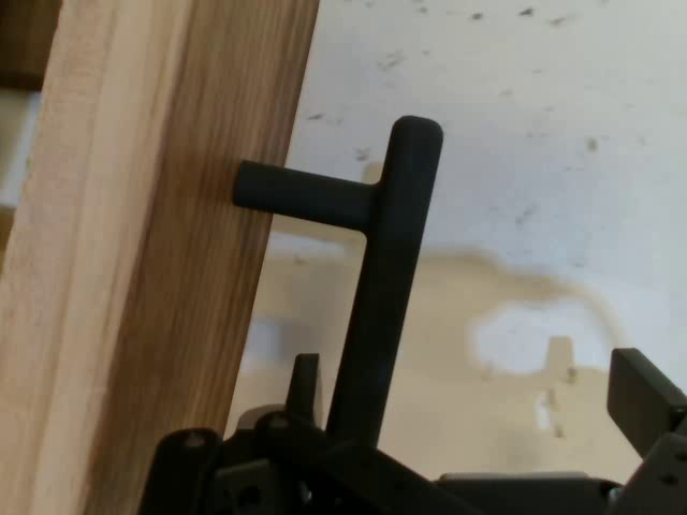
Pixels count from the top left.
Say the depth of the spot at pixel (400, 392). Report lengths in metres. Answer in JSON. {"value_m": 0.245}
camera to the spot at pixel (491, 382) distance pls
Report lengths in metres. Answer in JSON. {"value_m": 0.241}
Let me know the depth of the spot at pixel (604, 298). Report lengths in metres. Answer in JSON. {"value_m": 0.237}
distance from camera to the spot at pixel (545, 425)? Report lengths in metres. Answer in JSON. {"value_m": 0.237}
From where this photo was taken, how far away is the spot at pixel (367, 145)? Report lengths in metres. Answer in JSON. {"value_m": 0.253}
